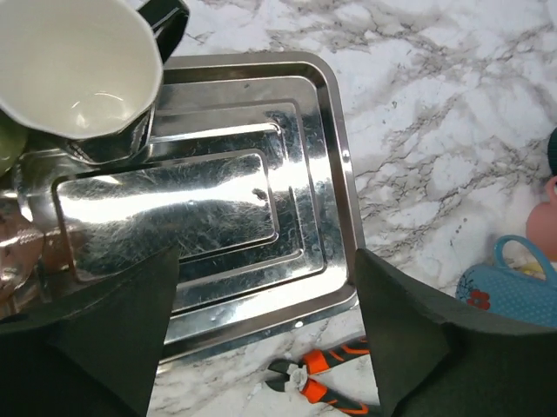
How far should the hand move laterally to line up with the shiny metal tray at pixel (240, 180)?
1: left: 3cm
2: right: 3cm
1
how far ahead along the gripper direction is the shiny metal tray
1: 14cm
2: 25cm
1
